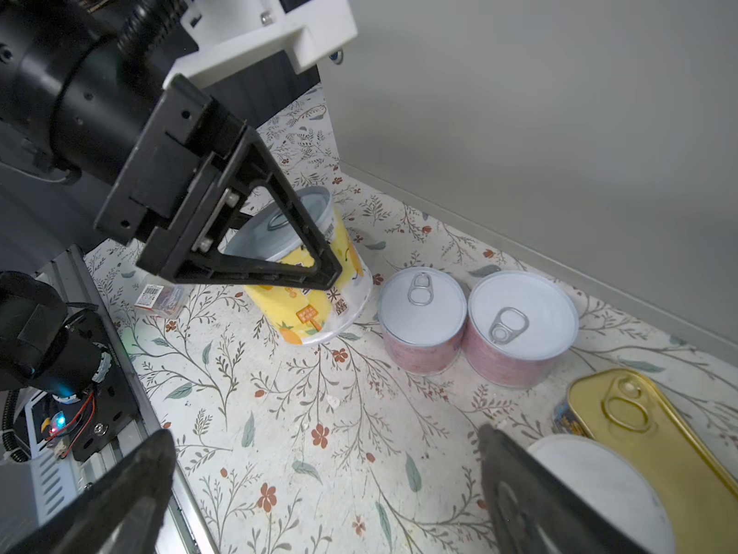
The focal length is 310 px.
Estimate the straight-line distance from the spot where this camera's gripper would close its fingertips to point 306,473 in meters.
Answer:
0.21

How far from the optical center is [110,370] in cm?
34.3

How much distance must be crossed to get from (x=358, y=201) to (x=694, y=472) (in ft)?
1.26

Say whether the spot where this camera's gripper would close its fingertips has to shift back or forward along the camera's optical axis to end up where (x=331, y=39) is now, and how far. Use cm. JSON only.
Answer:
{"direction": "forward", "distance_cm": 4.6}

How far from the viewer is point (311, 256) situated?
0.16 meters

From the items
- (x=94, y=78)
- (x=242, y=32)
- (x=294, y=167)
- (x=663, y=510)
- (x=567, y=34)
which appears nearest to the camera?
(x=94, y=78)

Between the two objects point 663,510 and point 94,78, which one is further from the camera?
point 663,510

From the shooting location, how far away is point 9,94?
0.10m

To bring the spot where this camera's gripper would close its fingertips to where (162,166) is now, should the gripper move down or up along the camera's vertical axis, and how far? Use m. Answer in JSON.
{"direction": "up", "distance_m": 0.086}

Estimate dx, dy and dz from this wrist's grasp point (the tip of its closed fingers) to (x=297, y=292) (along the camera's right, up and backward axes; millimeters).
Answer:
(-26, 40, -71)

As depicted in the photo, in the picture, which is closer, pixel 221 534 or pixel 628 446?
pixel 628 446

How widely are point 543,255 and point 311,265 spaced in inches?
10.63

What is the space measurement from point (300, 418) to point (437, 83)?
0.32 metres

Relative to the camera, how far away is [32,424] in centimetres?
32.8

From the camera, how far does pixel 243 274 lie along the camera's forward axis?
13.5 centimetres

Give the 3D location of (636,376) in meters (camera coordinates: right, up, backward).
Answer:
(0.179, -0.063, -0.240)

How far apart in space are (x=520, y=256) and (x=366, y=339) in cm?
18.6

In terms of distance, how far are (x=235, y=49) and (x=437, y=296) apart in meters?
0.22

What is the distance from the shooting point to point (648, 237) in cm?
25.9

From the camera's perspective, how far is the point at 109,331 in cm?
38.9

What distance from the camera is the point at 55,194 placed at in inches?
18.29

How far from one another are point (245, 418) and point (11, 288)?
250mm

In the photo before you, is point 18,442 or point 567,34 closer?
point 567,34

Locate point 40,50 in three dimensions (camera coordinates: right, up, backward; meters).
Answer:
(-0.121, 0.078, -0.097)

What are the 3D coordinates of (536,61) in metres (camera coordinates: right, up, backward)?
(0.114, 0.140, -0.229)

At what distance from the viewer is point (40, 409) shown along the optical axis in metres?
0.34

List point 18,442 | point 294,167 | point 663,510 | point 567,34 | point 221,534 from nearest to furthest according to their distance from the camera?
point 663,510, point 567,34, point 221,534, point 18,442, point 294,167
